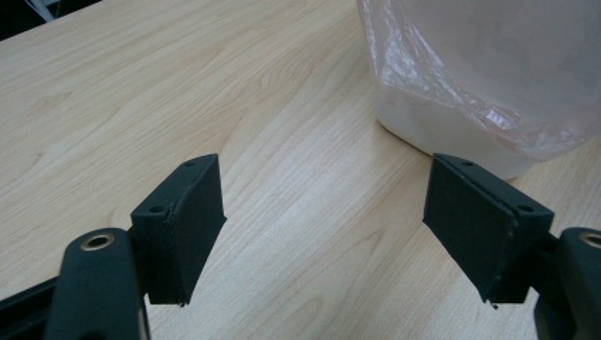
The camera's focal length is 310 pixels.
Question: Judge whether the bin at (452, 133) lies more than 400 mm away from the camera. Answer in JSON.
Answer: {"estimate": false}

Question: I'd like the distance from the camera to the surface at (574, 230). Report lengths in mm. Answer in JSON.
Answer: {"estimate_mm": 69}

Question: Depth reading at the surface at (421, 225), in mm? Answer in JSON.
Answer: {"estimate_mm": 168}

